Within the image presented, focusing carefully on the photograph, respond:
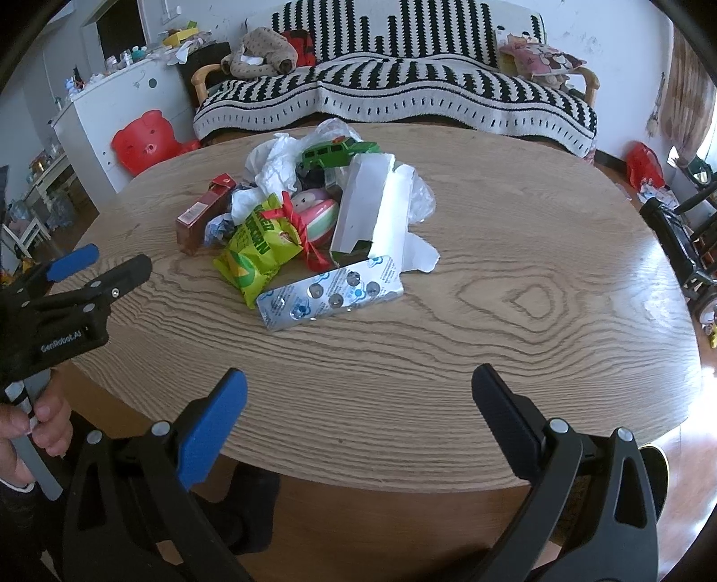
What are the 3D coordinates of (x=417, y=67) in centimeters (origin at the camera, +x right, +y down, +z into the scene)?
(21.0, -81.5, 72.5)

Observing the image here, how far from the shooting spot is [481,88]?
0.66 metres

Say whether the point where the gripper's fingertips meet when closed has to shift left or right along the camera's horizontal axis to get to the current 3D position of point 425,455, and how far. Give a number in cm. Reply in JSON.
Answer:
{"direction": "right", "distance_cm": 4.1}

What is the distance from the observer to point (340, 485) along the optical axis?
0.477 feet

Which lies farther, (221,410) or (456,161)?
(456,161)

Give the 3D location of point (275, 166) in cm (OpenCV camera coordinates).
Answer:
(-9.1, -13.8, 26.5)

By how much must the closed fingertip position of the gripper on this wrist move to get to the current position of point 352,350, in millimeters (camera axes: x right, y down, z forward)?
(-7, 6, 72)

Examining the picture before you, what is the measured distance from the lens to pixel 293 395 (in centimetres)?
18.4

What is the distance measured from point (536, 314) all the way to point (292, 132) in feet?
1.69

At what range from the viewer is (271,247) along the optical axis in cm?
21.5

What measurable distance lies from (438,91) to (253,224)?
84.5cm

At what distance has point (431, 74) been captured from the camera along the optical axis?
68.7 cm

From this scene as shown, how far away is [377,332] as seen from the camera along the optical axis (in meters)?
0.21

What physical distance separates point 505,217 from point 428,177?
0.11 metres

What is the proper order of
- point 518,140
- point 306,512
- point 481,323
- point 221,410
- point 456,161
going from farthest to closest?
point 306,512 → point 518,140 → point 456,161 → point 481,323 → point 221,410

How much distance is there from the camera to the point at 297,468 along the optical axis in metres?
0.15

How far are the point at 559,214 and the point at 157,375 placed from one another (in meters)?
0.49

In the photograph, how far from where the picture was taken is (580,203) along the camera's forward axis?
287mm

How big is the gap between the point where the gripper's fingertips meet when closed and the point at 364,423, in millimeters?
64

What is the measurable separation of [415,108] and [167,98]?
144.1 centimetres

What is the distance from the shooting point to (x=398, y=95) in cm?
73.7

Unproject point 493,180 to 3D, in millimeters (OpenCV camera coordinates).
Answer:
(181, -153, 318)

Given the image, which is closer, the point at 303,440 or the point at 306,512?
the point at 303,440

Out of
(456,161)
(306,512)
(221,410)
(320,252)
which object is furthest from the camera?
(306,512)

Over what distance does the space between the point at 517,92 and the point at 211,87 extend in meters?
1.30

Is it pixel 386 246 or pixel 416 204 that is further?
pixel 416 204

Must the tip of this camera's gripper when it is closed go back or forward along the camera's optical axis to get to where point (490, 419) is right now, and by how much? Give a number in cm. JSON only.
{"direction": "back", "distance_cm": 4.4}
